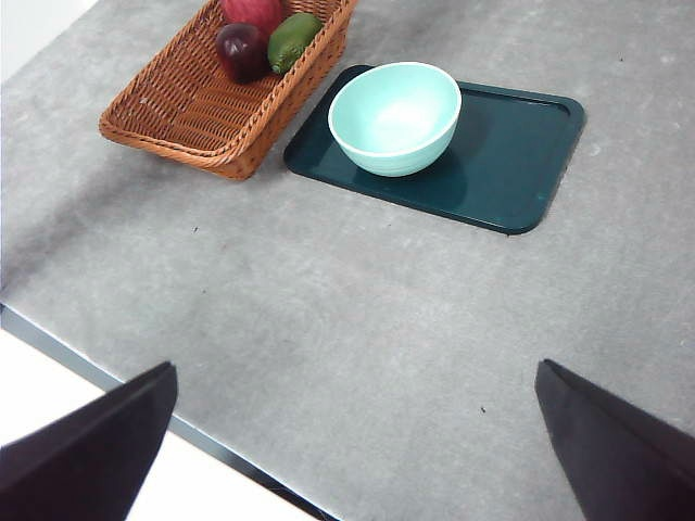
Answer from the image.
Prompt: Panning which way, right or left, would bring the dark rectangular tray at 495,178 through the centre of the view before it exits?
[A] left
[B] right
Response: B

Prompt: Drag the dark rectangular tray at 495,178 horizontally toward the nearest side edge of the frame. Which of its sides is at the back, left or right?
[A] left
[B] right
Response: A

